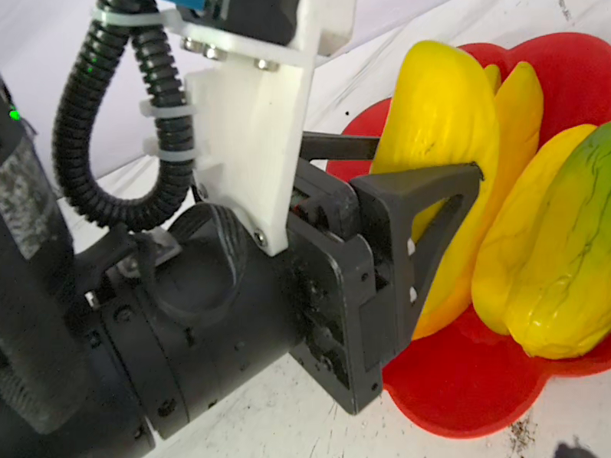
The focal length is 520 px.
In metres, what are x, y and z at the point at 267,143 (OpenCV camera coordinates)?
(-0.011, -0.025, 0.156)

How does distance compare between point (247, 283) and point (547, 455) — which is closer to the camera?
point (247, 283)

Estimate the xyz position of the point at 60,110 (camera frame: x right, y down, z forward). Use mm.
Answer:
(-67, -31, 142)

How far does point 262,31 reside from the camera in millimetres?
141

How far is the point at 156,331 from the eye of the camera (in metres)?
0.153

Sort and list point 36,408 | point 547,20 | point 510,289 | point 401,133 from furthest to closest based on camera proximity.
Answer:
point 547,20, point 510,289, point 401,133, point 36,408

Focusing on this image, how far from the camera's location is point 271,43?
0.145 meters

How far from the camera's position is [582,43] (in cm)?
31.1

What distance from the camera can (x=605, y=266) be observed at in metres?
0.228

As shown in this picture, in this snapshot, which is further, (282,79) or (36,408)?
(282,79)

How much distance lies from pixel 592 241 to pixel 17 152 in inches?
8.88

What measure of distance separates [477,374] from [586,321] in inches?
3.03

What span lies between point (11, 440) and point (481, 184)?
189 mm

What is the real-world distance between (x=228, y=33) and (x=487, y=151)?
0.135m

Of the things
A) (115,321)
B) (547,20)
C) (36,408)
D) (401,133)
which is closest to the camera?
(36,408)

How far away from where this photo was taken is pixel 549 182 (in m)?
0.283

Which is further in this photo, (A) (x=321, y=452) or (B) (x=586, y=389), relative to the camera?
(A) (x=321, y=452)

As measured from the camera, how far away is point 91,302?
0.154 metres

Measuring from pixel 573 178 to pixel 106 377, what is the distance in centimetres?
21.7

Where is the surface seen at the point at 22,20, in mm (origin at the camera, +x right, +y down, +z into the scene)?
(-347, -243, 629)

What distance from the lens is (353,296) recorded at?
0.156m

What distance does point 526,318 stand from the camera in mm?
246

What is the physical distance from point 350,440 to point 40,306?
0.889 ft
